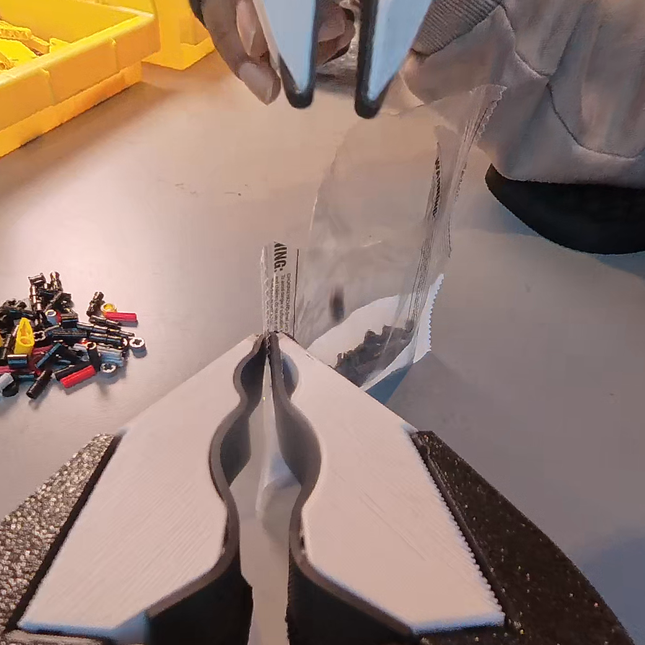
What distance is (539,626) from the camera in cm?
6.2

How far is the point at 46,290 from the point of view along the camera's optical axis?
259mm

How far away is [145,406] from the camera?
0.730 ft

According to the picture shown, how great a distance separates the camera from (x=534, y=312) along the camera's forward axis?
310 mm

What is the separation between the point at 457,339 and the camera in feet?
0.936

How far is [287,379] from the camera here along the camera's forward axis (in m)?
0.121

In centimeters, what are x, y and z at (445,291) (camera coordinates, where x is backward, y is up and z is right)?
(-31.5, 1.5, 7.2)

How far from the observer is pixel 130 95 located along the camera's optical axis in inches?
18.13

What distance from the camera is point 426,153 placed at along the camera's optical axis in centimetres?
16.8

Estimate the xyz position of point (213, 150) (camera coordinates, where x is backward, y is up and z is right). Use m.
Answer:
(-0.408, 0.131, -0.089)

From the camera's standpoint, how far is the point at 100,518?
2.82 inches

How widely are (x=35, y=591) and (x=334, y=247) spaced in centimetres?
12.2

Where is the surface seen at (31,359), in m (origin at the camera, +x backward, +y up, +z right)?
(-0.227, -0.018, -0.140)
